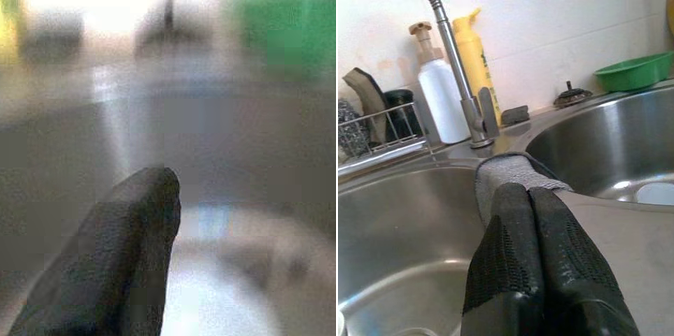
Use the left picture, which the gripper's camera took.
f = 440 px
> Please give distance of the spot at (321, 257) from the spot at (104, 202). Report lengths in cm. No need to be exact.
33cm
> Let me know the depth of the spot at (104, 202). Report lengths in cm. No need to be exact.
8cm
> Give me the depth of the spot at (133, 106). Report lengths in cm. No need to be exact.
38cm
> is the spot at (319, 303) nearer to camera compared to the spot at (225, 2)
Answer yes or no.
yes
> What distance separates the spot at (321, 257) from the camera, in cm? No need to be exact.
37cm
